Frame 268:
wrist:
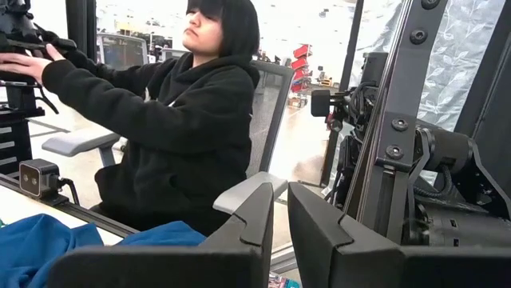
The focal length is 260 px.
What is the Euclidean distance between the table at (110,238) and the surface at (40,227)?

0.082 metres

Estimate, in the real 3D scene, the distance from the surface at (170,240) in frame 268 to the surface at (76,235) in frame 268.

0.096 metres

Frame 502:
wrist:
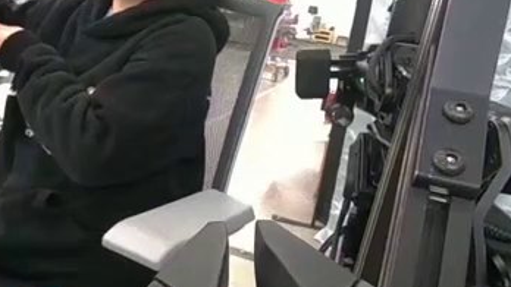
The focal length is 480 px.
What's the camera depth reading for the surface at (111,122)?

0.524 metres

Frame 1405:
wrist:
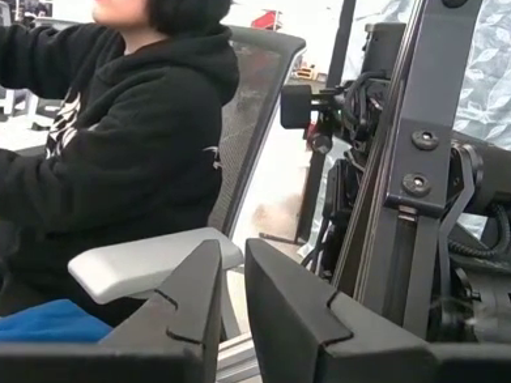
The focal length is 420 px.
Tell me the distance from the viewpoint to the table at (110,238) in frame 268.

0.321 metres

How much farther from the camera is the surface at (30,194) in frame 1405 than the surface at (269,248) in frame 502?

0.372 metres

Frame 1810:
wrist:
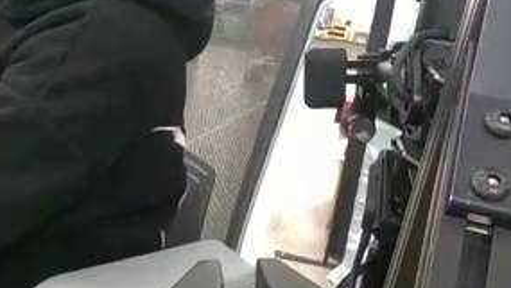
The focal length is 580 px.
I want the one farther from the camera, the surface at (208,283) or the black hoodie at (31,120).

the black hoodie at (31,120)

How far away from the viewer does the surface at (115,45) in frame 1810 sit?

0.441 metres

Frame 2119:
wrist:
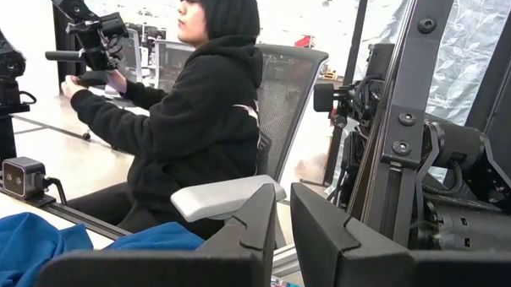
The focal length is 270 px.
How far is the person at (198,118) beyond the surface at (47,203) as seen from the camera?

0.125 metres

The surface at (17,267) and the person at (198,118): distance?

0.325 metres

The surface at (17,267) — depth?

0.231 metres

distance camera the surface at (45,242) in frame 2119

0.252 metres

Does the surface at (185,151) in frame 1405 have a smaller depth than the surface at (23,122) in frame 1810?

no

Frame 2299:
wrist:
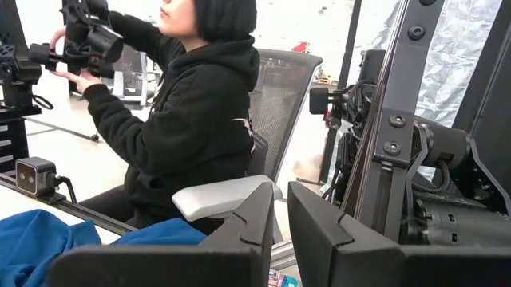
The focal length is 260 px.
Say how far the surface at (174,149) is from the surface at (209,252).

0.426 metres

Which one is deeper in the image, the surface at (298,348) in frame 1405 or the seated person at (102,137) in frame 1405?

the seated person at (102,137) in frame 1405

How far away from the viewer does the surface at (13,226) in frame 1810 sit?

0.406 metres

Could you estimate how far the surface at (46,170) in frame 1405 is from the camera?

0.465 metres

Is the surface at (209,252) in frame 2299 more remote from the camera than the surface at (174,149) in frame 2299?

no

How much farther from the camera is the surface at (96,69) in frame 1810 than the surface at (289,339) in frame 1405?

0.355 metres

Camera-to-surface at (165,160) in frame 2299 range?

0.441 metres

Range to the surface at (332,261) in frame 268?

0.060 metres

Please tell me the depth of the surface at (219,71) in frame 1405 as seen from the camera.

0.537 metres

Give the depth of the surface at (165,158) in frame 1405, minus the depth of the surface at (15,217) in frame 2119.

0.223 metres

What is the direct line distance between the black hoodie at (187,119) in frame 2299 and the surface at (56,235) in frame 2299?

0.238 metres

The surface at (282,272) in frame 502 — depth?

0.082 metres

